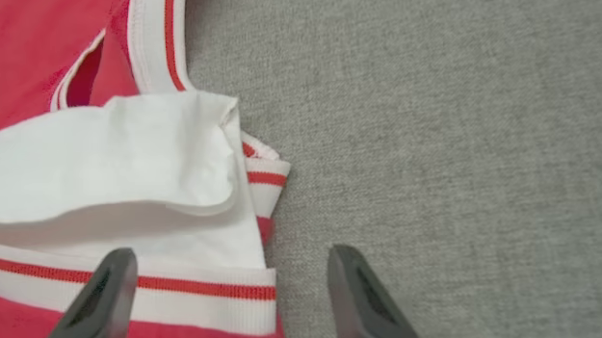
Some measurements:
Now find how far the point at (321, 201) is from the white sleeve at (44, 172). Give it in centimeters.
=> 8.0 cm
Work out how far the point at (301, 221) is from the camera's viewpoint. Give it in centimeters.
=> 14.3 cm
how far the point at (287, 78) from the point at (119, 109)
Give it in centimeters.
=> 6.4 cm
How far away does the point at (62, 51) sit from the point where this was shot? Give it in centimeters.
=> 21.4 cm
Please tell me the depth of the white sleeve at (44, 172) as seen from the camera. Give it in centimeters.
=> 12.4 cm
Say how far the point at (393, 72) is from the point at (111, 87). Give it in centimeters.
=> 10.0 cm
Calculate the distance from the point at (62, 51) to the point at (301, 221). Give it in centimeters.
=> 15.0 cm
